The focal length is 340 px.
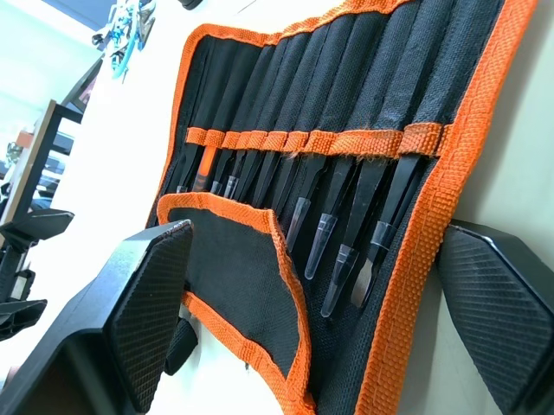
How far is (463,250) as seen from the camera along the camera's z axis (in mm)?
81

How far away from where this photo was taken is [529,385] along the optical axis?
0.061 meters

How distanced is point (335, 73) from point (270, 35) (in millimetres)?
73

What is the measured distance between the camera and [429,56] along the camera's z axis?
0.109 metres

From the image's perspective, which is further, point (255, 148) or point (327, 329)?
point (255, 148)

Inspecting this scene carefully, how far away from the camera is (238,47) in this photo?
0.665 feet

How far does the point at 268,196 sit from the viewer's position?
0.157m

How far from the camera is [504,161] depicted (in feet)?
0.295

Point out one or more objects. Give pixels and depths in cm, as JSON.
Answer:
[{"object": "tweezers", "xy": [346, 239], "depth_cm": 11.6}]

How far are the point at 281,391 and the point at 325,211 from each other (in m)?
0.065

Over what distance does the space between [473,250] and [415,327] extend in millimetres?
32

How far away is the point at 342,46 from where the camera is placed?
0.469ft

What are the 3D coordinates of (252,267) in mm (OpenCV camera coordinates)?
(-12, 27, 151)

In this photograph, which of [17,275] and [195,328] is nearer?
[195,328]

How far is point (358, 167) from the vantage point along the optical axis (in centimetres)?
12.3

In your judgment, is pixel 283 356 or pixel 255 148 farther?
pixel 255 148

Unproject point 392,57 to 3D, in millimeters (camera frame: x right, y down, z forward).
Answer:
(42, -55, 123)
